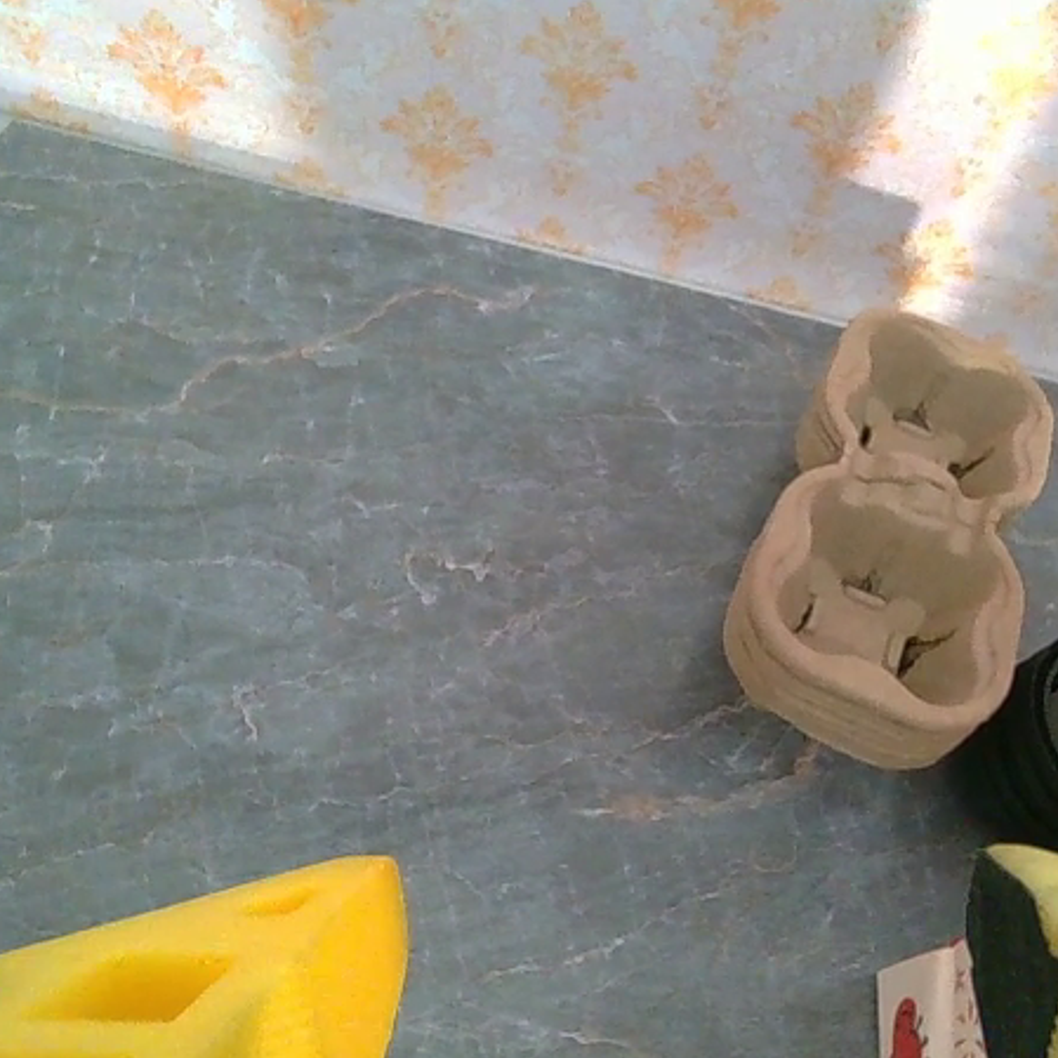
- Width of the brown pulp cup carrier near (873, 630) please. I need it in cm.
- About 10.3 cm
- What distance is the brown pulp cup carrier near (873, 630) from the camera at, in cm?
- About 39.3 cm
